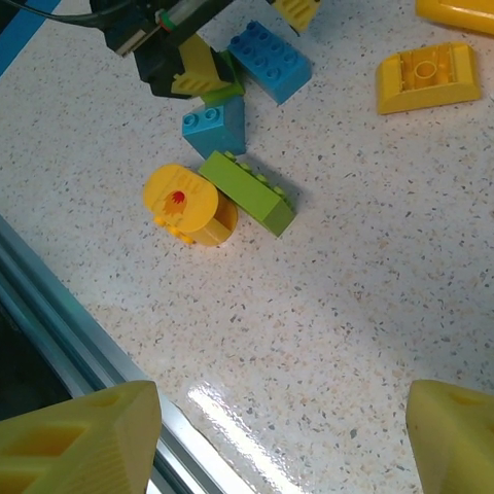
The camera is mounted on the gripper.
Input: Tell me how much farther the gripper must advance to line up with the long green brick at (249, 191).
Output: 17.4 cm
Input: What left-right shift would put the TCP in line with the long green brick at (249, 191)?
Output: 1.9 cm left
